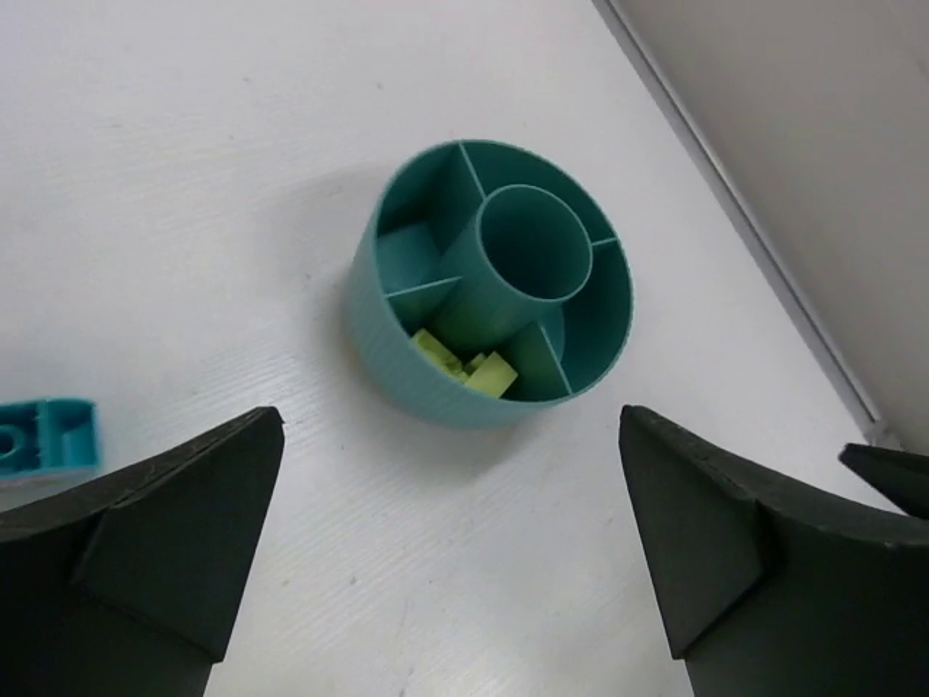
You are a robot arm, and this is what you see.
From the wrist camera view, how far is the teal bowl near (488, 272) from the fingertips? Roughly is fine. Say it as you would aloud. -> five inches
